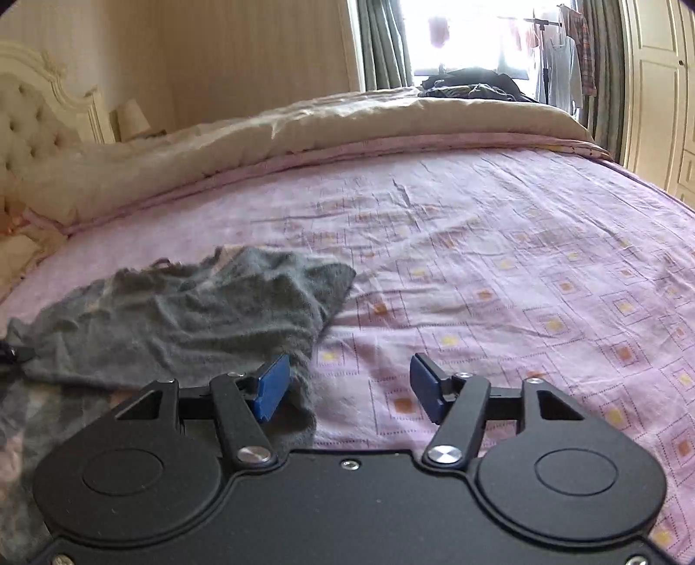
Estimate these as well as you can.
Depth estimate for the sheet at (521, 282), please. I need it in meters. 0.236 meters
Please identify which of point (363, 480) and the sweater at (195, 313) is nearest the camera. Point (363, 480)
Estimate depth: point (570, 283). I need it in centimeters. 22.4 centimeters
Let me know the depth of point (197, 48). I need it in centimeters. 165.8 centimeters
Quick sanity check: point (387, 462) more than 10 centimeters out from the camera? No
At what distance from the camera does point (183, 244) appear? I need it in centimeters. 39.5 centimeters
